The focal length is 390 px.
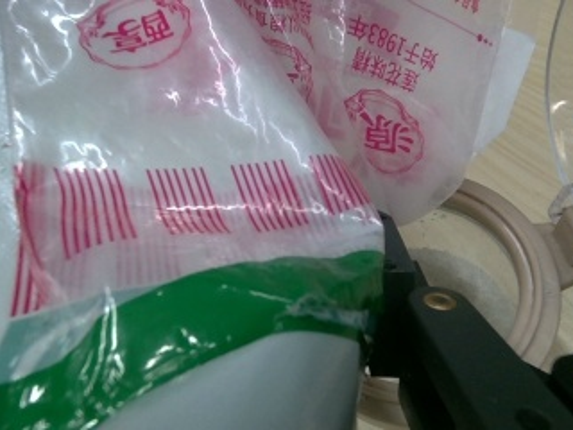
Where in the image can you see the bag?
[165, 224]

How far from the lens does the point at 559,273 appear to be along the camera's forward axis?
10.3 centimetres

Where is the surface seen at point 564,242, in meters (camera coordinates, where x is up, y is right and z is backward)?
(-0.008, 0.079, -0.104)

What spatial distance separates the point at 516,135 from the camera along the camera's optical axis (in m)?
0.237

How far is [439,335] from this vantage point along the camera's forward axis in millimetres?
61

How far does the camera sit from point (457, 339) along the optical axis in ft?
0.198

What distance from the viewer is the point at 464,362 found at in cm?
5.5

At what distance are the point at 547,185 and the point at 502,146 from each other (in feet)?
0.127

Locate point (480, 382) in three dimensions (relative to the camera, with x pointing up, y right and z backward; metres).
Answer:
(-0.023, 0.027, -0.051)

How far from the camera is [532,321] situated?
0.081m

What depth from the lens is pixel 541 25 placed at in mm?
285

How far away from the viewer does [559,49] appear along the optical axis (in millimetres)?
93
